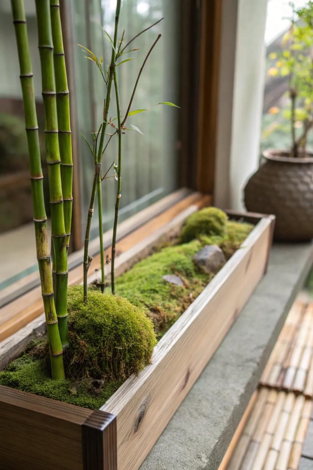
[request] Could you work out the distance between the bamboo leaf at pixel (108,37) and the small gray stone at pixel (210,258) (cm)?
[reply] 60.3cm
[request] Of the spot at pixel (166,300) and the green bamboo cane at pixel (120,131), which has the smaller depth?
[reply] the green bamboo cane at pixel (120,131)
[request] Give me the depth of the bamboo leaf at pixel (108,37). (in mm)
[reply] 984mm
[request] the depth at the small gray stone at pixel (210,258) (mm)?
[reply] 1448mm
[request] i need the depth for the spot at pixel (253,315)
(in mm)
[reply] 1578mm
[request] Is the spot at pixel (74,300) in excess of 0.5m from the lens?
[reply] yes
